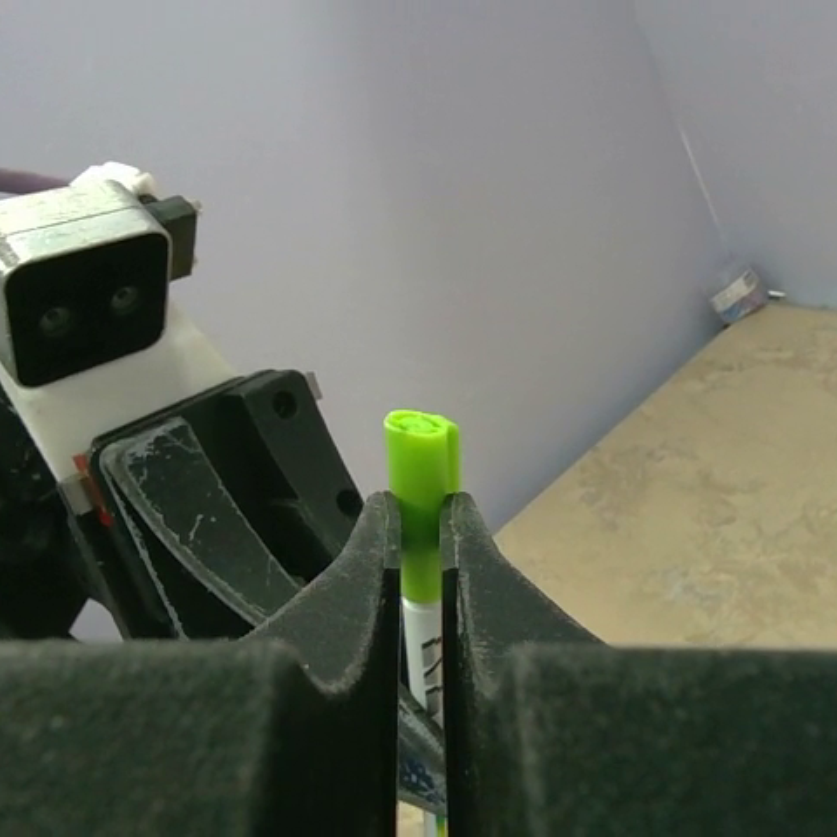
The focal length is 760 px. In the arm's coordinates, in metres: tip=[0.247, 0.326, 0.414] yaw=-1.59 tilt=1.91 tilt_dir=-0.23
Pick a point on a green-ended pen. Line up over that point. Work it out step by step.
Green-ended pen: pixel (424, 454)
Spot straight below the gripper: below the image
Gap right in the image ≈ 0.009 m
Gap up in the image ≈ -0.006 m, after correcting for the viewing angle (in raw pixels, the point is above the landing spot)
Image right, in the arm's axes = (cos(yaw), sin(yaw)) = (cos(-1.59), sin(-1.59)) = (-0.019, -1.000)
Image up, in the arm's axes = (-sin(yaw), cos(yaw)) = (1.000, -0.019)
Move = gap right × image right + gap up × image up = 0.009 × (-0.019, -1.000) + (-0.006) × (1.000, -0.019) = (-0.006, -0.009) m
Goal = tip + move = (0.247, 0.326) + (-0.006, -0.009) = (0.241, 0.317) m
Distance to move = √((-0.006)² + (-0.009)²) = 0.011 m
Already lined up (within 0.02 m)? 0.011 < 0.02, so yes
